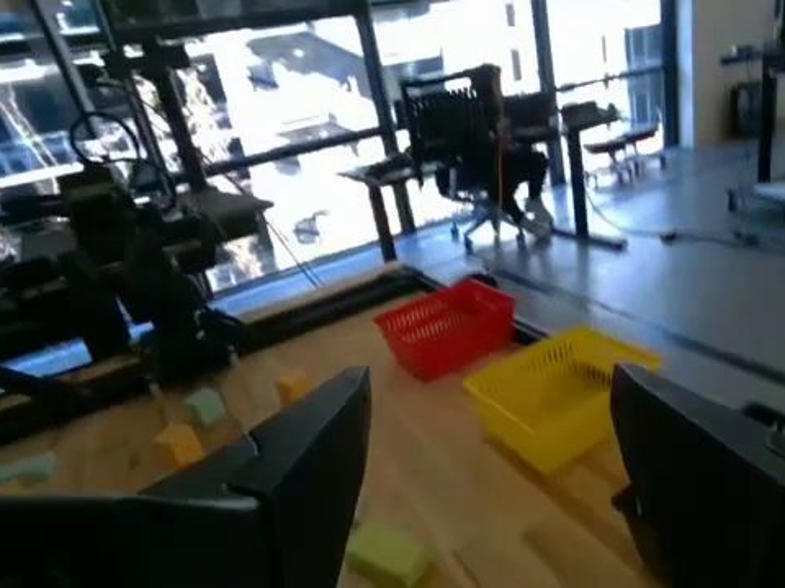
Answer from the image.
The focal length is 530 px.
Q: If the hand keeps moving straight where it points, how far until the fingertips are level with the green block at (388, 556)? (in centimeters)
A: 19.5
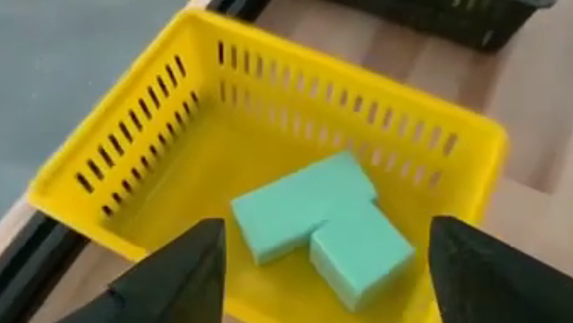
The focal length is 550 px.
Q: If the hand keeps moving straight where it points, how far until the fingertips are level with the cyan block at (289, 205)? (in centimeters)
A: 12.0
